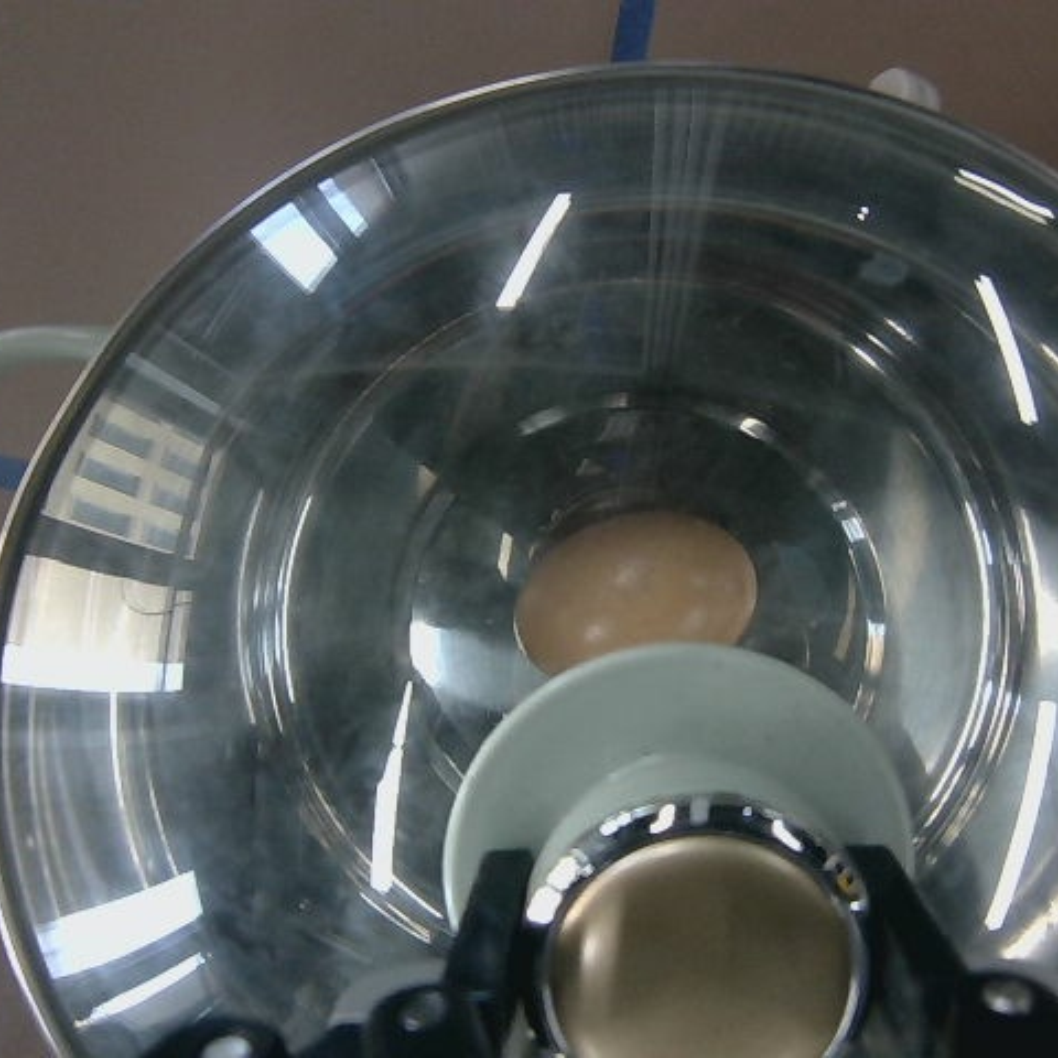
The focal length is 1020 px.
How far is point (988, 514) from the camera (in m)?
0.247
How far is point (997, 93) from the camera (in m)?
0.296
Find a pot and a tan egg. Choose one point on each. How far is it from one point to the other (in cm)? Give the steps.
Pot: at (774, 325), depth ≈ 23.5 cm
Tan egg: at (638, 578), depth ≈ 23.9 cm
Offset across the image ≈ 6.7 cm
Depth offset = 23.9 - 23.5 = 0.4 cm
Distance = √(offset across the image² + depth offset²) = √(6.7² + 0.4²) = 6.7 cm
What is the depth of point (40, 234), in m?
0.298
